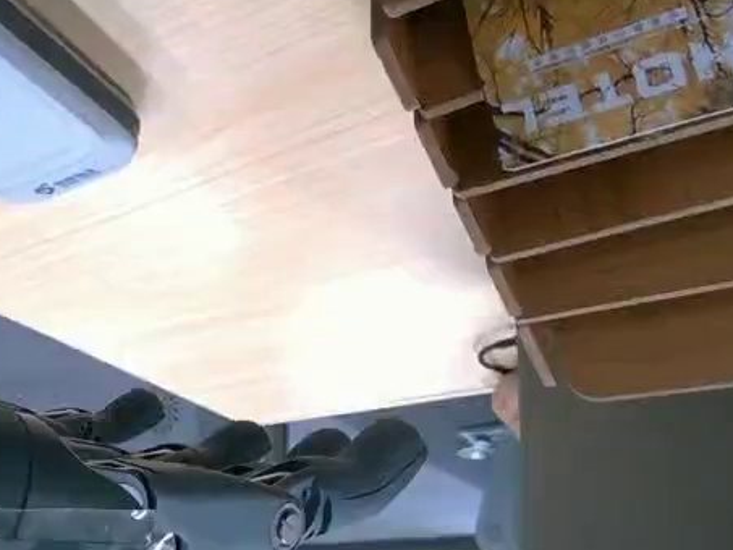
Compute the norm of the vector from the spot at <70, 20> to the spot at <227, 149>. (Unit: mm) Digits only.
92
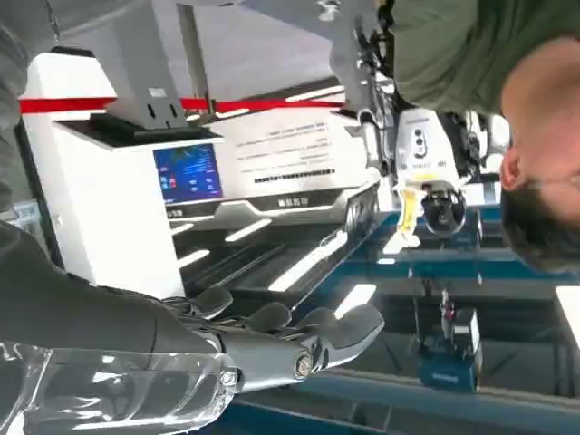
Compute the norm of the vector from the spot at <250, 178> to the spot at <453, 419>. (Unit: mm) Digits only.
4973
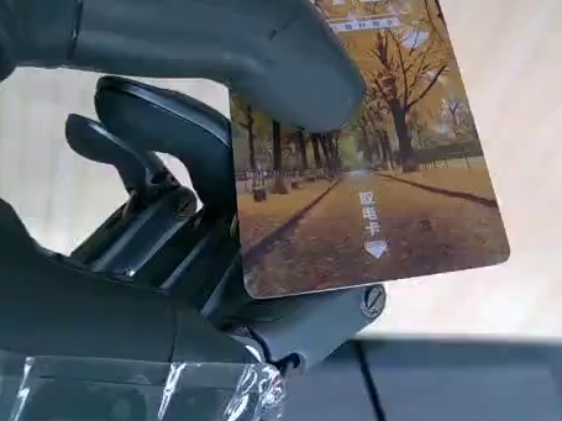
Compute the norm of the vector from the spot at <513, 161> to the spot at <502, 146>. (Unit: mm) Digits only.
12
